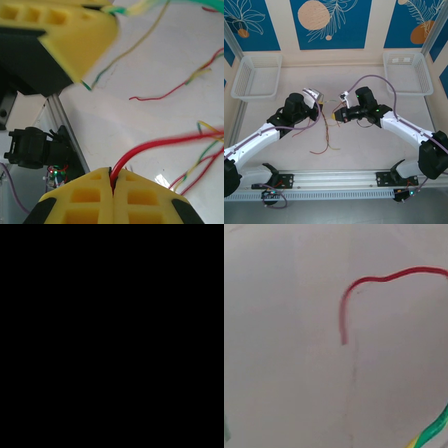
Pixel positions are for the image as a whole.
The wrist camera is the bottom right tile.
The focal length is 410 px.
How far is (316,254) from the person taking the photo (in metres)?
0.460

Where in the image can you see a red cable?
(400, 273)

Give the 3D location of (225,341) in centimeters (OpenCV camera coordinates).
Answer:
(-10.0, 0.5, 38.5)

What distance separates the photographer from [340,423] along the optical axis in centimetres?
33.2

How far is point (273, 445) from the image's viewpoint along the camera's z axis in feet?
1.055

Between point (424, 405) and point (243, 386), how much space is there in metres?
0.156

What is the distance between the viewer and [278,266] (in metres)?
0.447

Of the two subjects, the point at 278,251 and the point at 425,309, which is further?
the point at 278,251

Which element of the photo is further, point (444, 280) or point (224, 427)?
point (444, 280)

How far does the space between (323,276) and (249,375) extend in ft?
0.458

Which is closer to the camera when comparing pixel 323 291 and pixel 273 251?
pixel 323 291

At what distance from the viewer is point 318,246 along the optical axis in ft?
1.538

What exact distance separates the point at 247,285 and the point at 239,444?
6.82 inches

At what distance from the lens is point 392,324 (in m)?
0.398

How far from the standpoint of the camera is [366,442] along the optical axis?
323 mm

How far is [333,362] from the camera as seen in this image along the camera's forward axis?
1.213ft

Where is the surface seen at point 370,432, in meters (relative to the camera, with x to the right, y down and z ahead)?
(0.028, 0.078, 0.328)

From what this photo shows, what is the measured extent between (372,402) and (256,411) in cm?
9.6
